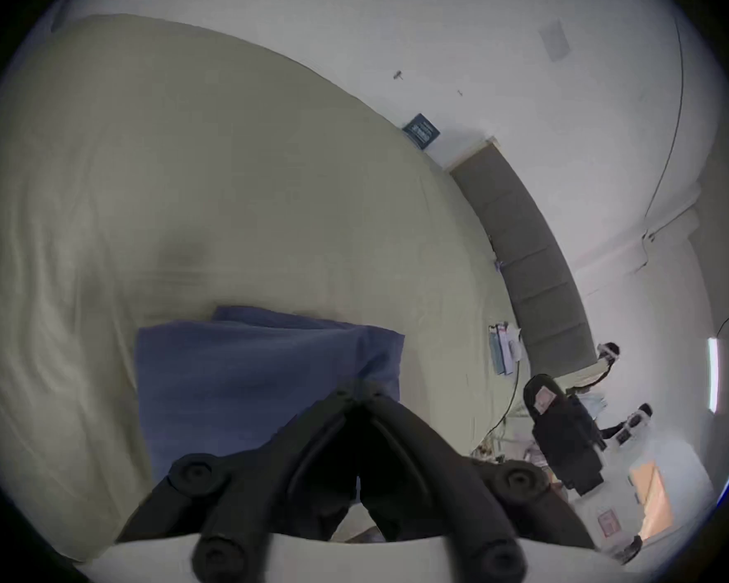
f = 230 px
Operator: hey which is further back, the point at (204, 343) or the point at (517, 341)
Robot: the point at (517, 341)
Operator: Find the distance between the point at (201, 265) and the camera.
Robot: around 0.169 metres
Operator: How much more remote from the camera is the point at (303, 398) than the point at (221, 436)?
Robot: around 0.046 metres
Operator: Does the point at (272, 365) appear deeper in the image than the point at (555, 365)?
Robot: no
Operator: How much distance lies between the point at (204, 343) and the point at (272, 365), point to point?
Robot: around 0.053 metres
